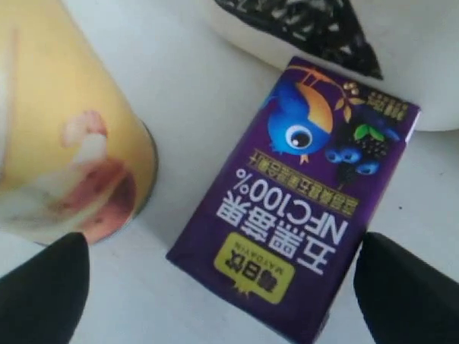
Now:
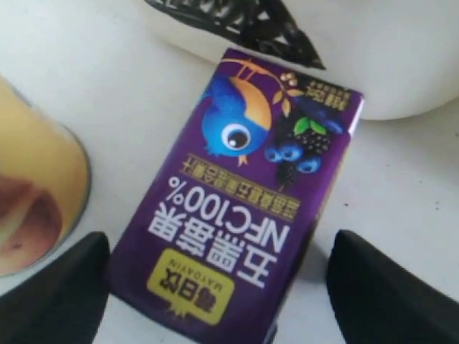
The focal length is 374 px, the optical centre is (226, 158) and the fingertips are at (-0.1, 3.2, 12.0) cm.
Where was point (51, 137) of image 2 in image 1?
[136, 127]
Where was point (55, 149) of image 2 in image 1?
[140, 137]
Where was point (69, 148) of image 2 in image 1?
[145, 137]
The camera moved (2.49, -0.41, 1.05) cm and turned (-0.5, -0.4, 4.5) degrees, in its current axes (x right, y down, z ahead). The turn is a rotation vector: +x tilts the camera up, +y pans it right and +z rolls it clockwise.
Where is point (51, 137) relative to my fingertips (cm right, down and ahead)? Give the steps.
In image 1: (136, 127)
Lens distortion: small
Without the rotation = (136, 127) rotated by (0.5, 0.4, -4.5) degrees = (136, 131)
Shift in x = 136 - 51 = 85 px
Pixels from centre = 136 - 226 = -90 px
Depth = (focal length * move right - pixels from centre * move ahead) / shift = (374 * 2.49 - (-90) * 1.05) / 85 = (931.26 - (-94.5)) / 85 = 1025.76 / 85 = 12.1 cm
Right of the camera = (x - centre x) * depth / focal length = (51 - 226) * 12.1 / 374 = -5.7 cm
Down from the camera = (y - centre y) * depth / focal length = (137 - 158) * 12.1 / 374 = -0.7 cm
Offset = (right, down, depth) - fingertips = (-5.7, -0.7, 12.1) - (-0.1, 3.2, 12.0) = (-5.6, -3.9, 0.1) cm
Would closing now pinch that exact spot? no
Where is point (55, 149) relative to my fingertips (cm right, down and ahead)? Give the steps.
In image 1: (140, 137)
Lens distortion: small
Without the rotation = (140, 137) rotated by (0.5, 0.4, -4.5) degrees = (141, 140)
Shift in x = 141 - 55 = 86 px
Pixels from centre = 141 - 226 = -85 px
Depth = (focal length * move right - pixels from centre * move ahead) / shift = (374 * 2.49 - (-85) * 1.05) / 86 = (931.26 - (-89.25)) / 86 = 1020.51 / 86 = 11.9 cm
Right of the camera = (x - centre x) * depth / focal length = (55 - 226) * 11.9 / 374 = -5.4 cm
Down from the camera = (y - centre y) * depth / focal length = (149 - 158) * 11.9 / 374 = -0.3 cm
Offset = (right, down, depth) - fingertips = (-5.4, -0.3, 11.9) - (-0.1, 3.2, 12.0) = (-5.3, -3.5, -0.1) cm
Would closing now pinch that exact spot? no
